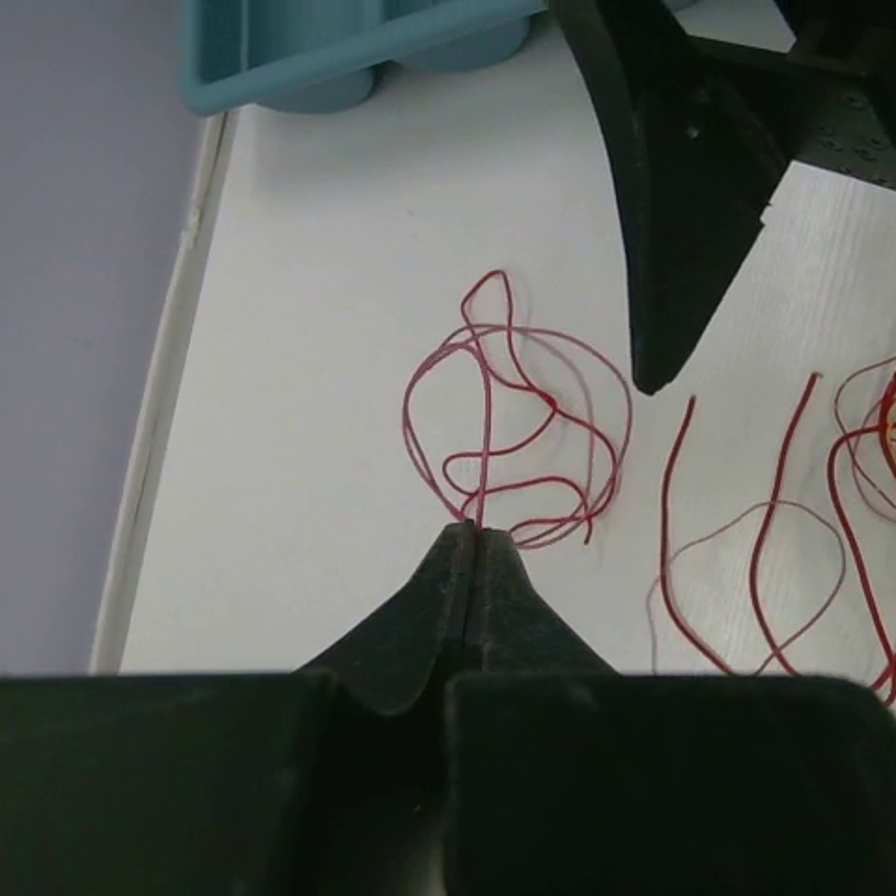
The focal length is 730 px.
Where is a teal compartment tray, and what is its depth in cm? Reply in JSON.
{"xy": [342, 45], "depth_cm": 44.2}
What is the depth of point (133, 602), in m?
0.63
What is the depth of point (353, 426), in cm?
53.7
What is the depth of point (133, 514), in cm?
64.0
